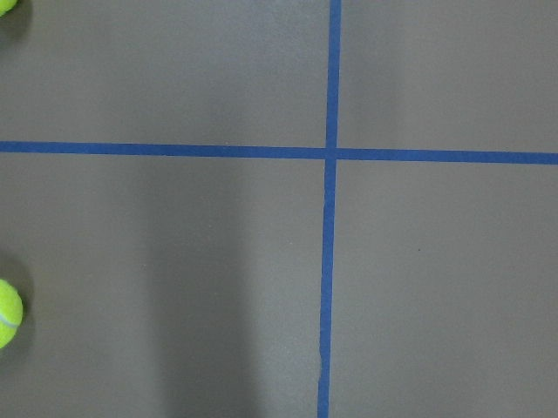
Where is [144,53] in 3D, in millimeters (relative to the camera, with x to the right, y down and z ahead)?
(-127, -146, 379)

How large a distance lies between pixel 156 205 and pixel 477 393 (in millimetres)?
353

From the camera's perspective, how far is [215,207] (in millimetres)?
381

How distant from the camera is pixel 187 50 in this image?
379mm

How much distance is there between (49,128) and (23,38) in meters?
0.09

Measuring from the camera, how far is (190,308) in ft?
1.25

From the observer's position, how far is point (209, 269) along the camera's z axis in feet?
1.25

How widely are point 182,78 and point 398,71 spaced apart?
0.664ft

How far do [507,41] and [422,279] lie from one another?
238 millimetres

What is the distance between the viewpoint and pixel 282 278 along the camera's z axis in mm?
381

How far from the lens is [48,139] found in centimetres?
38.1

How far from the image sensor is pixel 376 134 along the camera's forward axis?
1.241 feet

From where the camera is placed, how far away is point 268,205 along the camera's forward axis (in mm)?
380

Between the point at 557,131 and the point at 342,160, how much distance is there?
8.04 inches

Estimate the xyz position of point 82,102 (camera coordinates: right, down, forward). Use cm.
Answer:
(-18.6, -10.0, 38.0)

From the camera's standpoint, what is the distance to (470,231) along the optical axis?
0.38 metres

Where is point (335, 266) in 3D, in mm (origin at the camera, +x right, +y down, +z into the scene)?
(53, 55, 381)

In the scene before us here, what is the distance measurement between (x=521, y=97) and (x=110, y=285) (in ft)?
1.40
